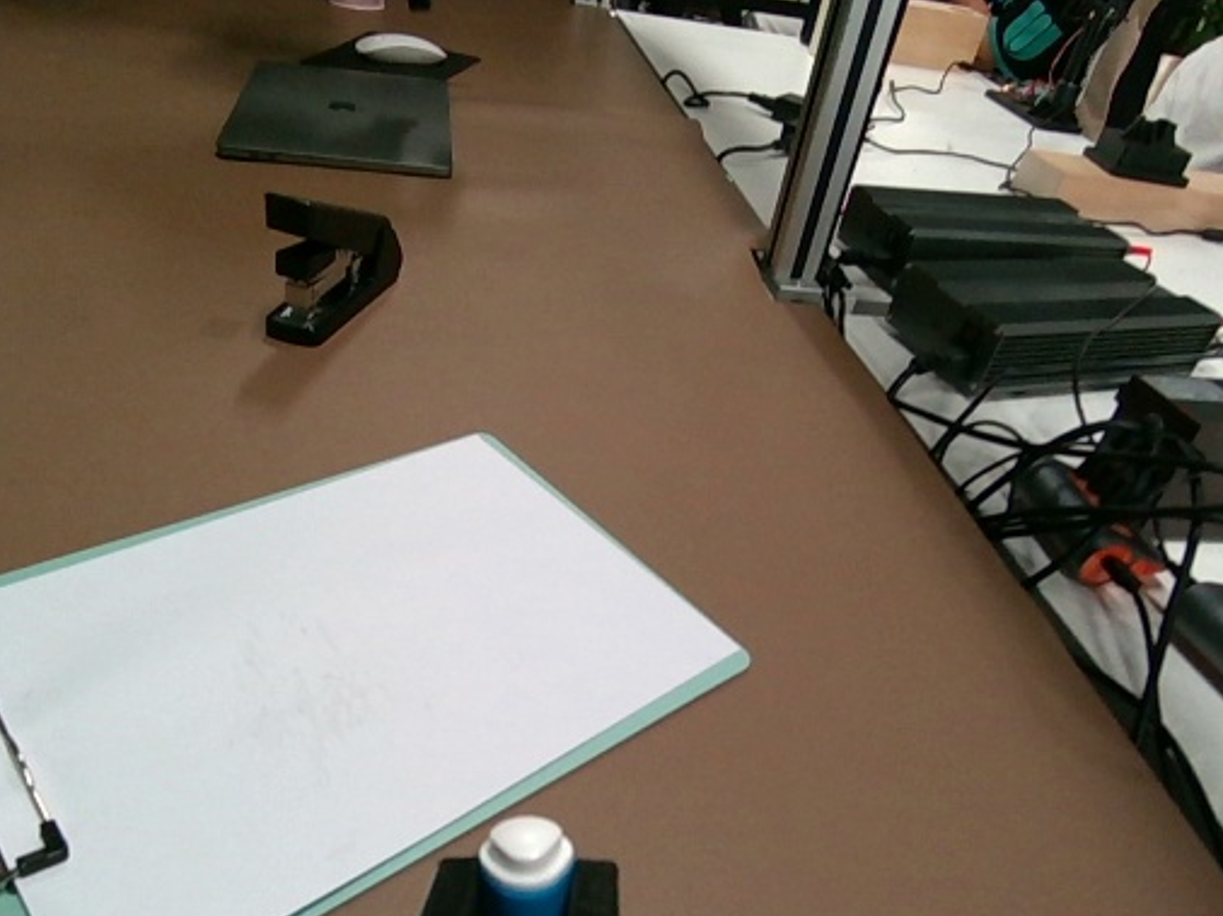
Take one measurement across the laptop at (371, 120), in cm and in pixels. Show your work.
Physical span: about 21.0 cm
Endpoints: (236, 108), (448, 127)
Apparent span = sqrt((448 - 236)^2 + (127 - 108)^2) = 213 px
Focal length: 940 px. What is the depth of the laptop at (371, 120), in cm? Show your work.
Depth = focal length * physical span / apparent span = 940 * 21.0 / 213 = 92.7 cm
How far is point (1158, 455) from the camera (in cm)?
50.6
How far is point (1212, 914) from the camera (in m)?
0.370
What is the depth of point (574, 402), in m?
0.603
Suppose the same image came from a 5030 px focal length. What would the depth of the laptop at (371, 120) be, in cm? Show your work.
Depth = focal length * physical span / apparent span = 5030 * 21.0 / 213 = 495.9 cm
